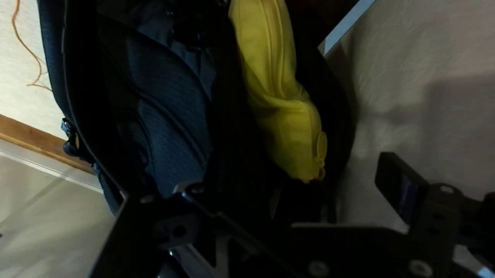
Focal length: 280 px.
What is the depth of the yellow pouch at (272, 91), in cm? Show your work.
Real size: about 5.1 cm
Edge pixels: (247, 99), (299, 83)
Apparent size = sqrt((299 - 247)^2 + (99 - 83)^2) = 54 px
Distance = focal length * real size / apparent size = 280 * 5.1 / 54 = 26.4 cm
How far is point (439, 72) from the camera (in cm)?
21.6
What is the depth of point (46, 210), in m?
2.665
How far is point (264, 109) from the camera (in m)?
0.248
